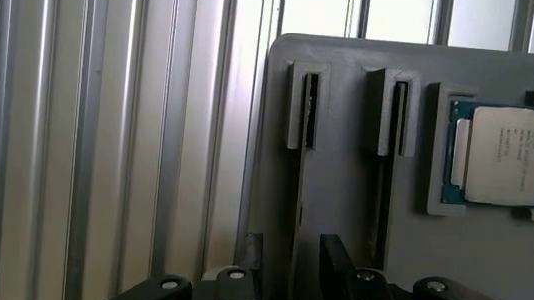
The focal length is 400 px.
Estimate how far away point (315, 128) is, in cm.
15.7
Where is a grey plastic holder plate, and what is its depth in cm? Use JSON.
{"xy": [517, 259], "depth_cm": 18.4}
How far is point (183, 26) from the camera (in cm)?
18.3
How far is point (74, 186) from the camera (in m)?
0.185
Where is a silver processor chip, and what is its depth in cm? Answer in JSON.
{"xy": [513, 139], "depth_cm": 16.6}
